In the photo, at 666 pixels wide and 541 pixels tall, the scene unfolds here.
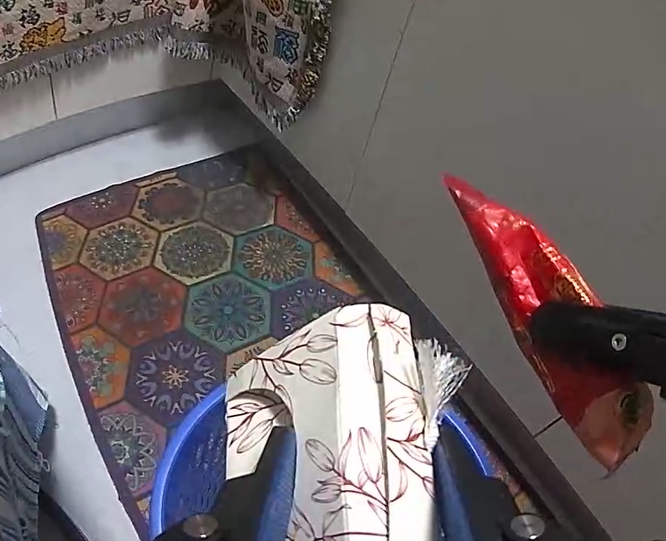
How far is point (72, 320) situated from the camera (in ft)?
1.983

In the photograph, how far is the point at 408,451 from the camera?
0.319 ft

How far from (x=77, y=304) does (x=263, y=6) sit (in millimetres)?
519

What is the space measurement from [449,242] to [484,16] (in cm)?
27.3

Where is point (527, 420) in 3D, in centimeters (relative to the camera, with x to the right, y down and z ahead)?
(24.9, 18.9, 52.7)

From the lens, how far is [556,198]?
0.396 m

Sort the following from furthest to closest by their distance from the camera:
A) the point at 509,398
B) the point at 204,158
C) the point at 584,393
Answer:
1. the point at 204,158
2. the point at 509,398
3. the point at 584,393

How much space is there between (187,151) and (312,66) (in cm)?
40.0

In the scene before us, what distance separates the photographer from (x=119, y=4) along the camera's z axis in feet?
2.107

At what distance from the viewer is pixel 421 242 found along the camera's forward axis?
1.941ft

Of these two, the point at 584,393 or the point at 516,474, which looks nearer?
the point at 584,393

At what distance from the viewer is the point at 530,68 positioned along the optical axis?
0.368 meters

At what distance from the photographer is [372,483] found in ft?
0.293

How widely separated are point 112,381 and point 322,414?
556 millimetres

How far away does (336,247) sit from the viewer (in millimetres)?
810

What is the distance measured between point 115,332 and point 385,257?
0.411 metres

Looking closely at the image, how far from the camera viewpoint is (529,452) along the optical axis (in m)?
0.546

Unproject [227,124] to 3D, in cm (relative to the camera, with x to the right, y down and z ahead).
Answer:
(-24.3, -33.5, 99.5)

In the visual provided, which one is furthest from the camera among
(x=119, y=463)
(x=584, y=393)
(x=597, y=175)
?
(x=119, y=463)

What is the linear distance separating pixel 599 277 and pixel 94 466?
608 millimetres

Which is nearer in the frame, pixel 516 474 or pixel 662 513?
pixel 662 513

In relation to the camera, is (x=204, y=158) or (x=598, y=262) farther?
(x=204, y=158)

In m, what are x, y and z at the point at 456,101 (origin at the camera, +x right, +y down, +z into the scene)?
(0.130, -0.185, 0.458)
